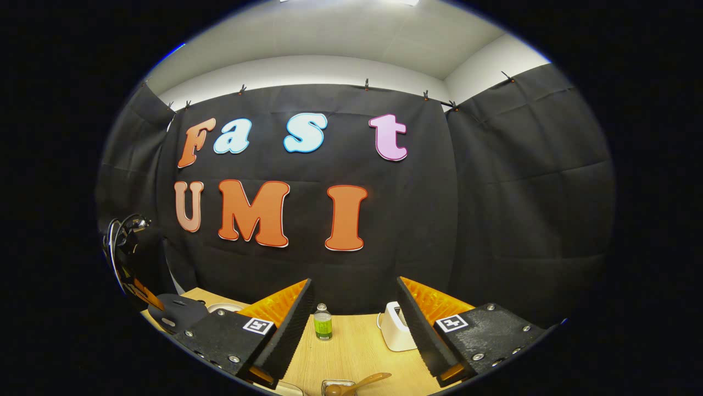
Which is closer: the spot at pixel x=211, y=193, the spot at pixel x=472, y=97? The spot at pixel x=211, y=193
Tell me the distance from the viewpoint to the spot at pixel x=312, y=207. Around 71.7 centimeters
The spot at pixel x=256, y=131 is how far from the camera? Around 69.6 centimeters
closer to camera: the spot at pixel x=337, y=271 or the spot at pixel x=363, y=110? The spot at pixel x=337, y=271
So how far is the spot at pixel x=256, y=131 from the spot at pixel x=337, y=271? Around 83.3 centimeters
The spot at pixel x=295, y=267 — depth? Around 68.1 centimeters
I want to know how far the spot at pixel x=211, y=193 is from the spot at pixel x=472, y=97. Around 161.3 centimeters
